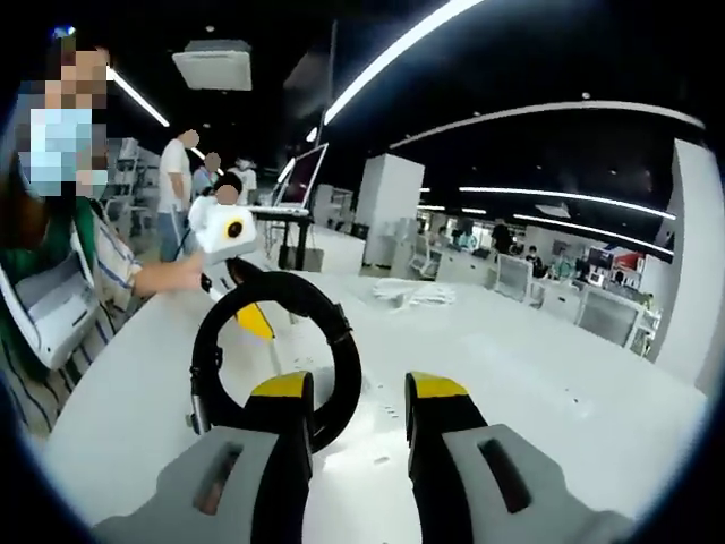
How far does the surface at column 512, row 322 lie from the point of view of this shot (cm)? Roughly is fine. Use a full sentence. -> Judging by eye, the surface at column 512, row 322 is 56 cm from the camera.
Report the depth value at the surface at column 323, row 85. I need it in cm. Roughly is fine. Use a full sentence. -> The depth of the surface at column 323, row 85 is 59 cm.
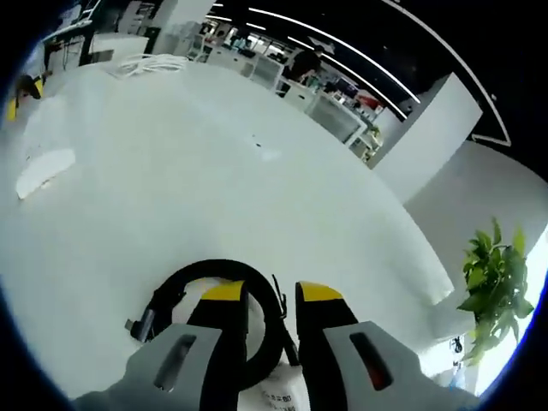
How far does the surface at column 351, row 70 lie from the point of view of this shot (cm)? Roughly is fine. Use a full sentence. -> Judging by eye, the surface at column 351, row 70 is 339 cm from the camera.
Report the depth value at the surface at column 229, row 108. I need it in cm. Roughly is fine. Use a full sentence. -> The depth of the surface at column 229, row 108 is 38 cm.
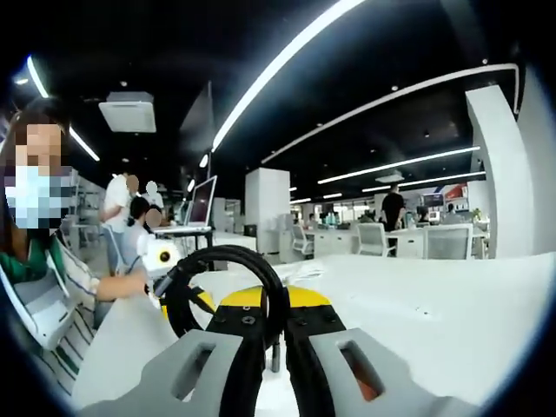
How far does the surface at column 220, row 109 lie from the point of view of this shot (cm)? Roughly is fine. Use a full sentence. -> Judging by eye, the surface at column 220, row 109 is 251 cm from the camera.
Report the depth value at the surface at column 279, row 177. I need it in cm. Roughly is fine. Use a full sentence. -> The depth of the surface at column 279, row 177 is 526 cm.
